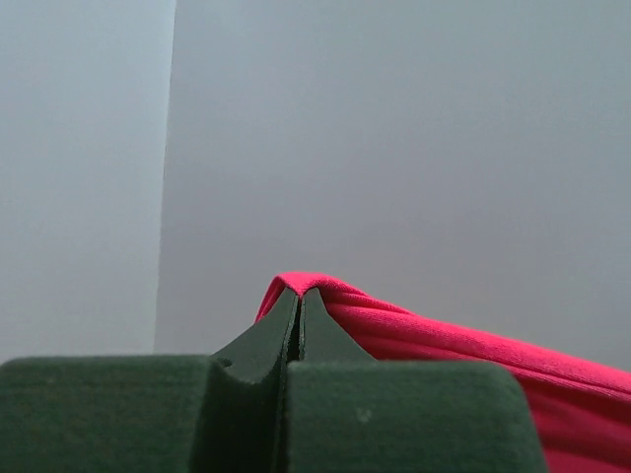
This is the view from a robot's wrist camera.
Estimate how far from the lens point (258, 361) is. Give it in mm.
74 millimeters

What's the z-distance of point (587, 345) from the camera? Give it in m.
0.713 meters

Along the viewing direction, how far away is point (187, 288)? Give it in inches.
28.3 inches

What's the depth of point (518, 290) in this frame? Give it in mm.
688 millimeters

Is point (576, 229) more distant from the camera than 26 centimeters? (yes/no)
Yes

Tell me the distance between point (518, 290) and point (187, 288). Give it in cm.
60.3 centimeters

